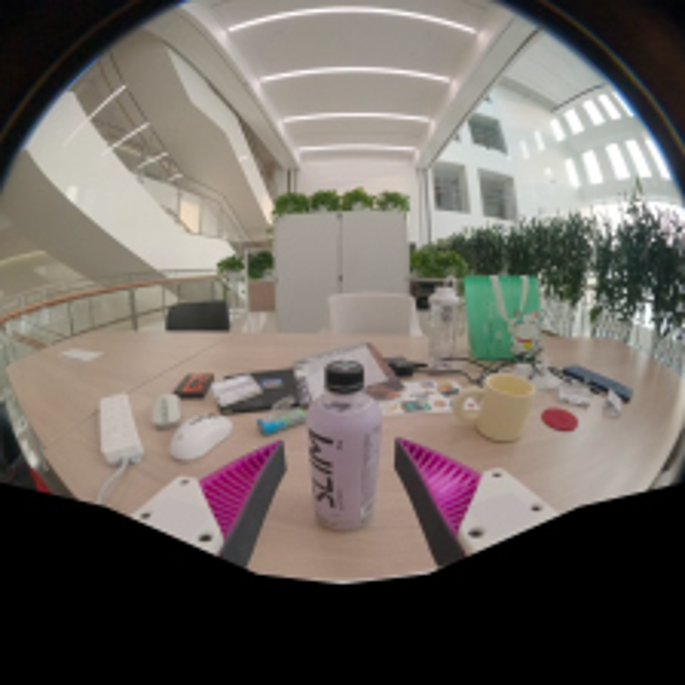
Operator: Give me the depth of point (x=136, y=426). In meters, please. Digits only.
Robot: 0.362
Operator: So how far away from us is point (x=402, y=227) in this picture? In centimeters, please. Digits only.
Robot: 283.4
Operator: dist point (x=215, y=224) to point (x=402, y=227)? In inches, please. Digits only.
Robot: 168.2
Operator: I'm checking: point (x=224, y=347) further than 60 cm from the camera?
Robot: Yes.
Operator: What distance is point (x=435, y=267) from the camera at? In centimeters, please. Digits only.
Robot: 298.0
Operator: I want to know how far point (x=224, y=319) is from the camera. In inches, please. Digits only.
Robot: 59.5
